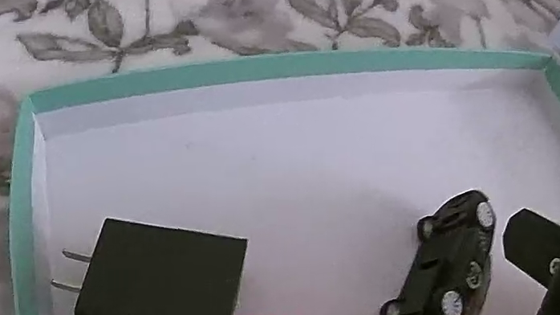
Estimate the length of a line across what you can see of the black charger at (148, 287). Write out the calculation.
Actual size ≈ 5.1 cm
Edge pixels: (84, 277), (237, 301)
Size in the image = √((237 - 84)² + (301 - 277)²) = 155 px
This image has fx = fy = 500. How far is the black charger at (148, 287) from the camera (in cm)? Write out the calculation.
Depth = focal length · actual size / size in the image = 500 · 5.1 / 155 = 16.5 cm
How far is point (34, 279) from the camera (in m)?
0.167
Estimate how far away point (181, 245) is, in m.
0.163
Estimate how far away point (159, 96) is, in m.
0.209
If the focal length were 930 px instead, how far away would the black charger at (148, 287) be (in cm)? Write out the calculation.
Depth = focal length · actual size / size in the image = 930 · 5.1 / 155 = 30.6 cm
